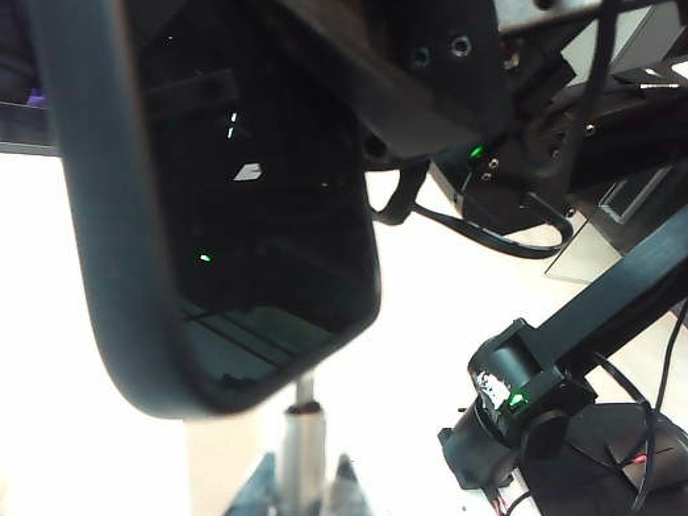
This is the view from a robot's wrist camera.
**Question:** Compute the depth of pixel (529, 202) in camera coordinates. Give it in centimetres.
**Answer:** 29.3 cm

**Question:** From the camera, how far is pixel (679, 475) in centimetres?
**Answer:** 61.8 cm

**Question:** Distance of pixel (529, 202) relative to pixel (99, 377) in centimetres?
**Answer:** 33.5 cm

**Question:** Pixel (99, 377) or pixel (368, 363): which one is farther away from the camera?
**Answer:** pixel (368, 363)

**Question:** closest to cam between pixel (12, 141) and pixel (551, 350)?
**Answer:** pixel (551, 350)

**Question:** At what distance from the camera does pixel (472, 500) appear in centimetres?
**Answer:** 52.2 cm

